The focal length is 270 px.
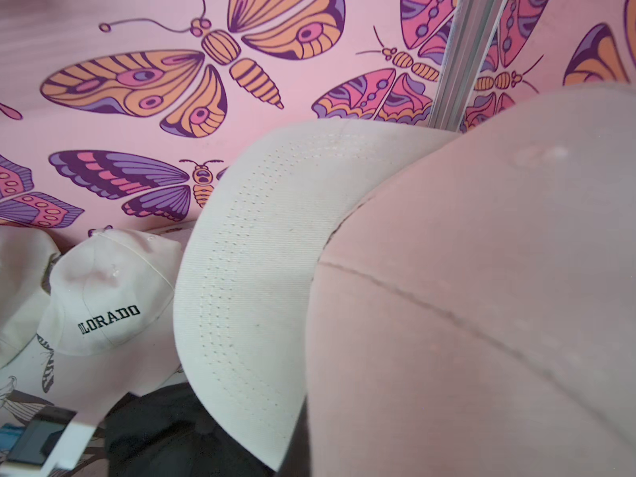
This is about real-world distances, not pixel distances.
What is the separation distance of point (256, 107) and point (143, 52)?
13.0 cm

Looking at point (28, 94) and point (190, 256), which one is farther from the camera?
point (28, 94)

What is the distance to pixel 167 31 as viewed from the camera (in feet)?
0.958

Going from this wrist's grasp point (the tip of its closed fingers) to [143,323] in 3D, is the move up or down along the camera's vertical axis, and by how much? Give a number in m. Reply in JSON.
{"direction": "down", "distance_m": 0.057}

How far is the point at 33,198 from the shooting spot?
0.429 meters

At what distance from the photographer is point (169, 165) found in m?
0.419

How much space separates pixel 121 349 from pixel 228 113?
1.099ft

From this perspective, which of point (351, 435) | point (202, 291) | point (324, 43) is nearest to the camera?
point (351, 435)

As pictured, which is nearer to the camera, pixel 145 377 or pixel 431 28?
pixel 431 28

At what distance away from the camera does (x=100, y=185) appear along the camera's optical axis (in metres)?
0.429

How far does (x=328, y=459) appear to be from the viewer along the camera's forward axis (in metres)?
0.062

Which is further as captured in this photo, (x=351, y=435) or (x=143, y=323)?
(x=143, y=323)

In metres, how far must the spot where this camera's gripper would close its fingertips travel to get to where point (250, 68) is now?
0.348

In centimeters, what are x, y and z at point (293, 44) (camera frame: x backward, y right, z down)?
(-31.6, -2.8, -21.4)

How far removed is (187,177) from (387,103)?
0.329 m

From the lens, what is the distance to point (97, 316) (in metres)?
0.346

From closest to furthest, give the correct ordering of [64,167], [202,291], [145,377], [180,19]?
[202,291], [180,19], [145,377], [64,167]

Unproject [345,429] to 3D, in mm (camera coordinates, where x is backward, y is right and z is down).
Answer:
(-68, 7, 45)

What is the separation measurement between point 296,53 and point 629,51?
0.983ft

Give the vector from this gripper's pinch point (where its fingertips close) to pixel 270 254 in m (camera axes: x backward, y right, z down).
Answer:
(-0.053, -0.032, -0.041)

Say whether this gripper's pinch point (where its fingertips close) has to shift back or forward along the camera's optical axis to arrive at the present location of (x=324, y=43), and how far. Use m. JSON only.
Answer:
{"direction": "forward", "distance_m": 0.223}

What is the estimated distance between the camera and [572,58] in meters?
0.216

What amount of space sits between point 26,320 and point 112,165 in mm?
251

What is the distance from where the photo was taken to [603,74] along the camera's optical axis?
0.195 metres

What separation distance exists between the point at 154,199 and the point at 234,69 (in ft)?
0.836

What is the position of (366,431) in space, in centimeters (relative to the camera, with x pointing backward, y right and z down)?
(-6.8, 1.3, 4.6)

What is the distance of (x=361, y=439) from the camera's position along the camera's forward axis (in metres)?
0.066
